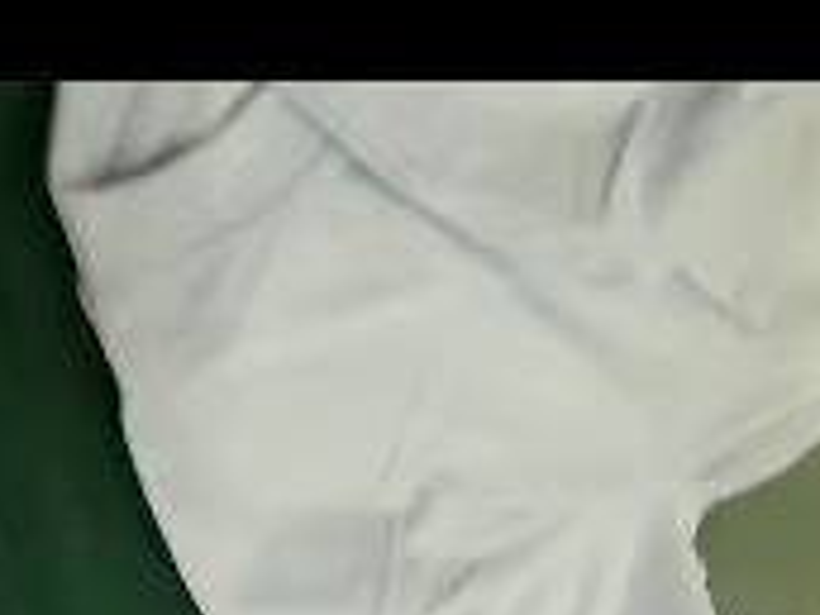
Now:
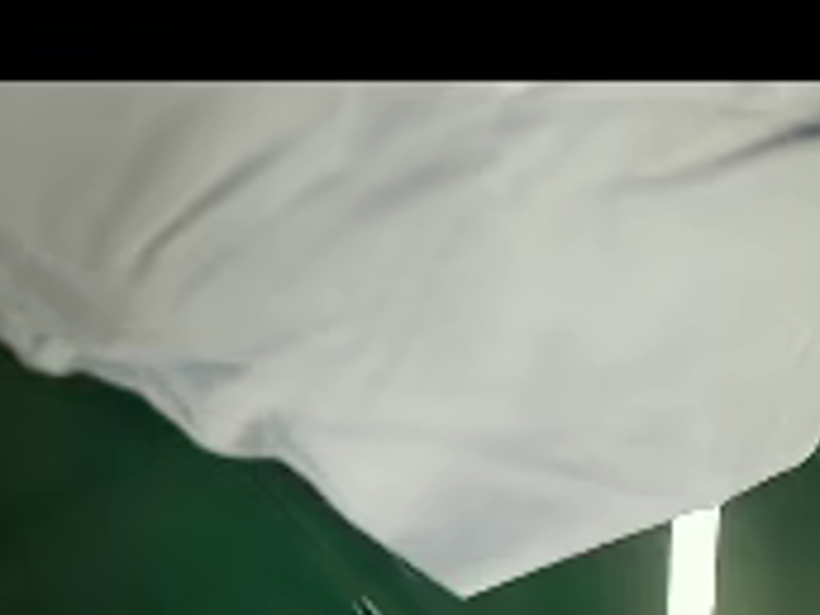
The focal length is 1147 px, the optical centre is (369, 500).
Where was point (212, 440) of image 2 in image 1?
out of view
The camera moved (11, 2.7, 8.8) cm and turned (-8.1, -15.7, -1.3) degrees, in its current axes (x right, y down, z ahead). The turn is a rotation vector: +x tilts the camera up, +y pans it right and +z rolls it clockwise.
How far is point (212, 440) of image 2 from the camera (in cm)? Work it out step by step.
Same point in image 1: out of view, so can't triangulate
Depth by eye ~ 26.7 cm
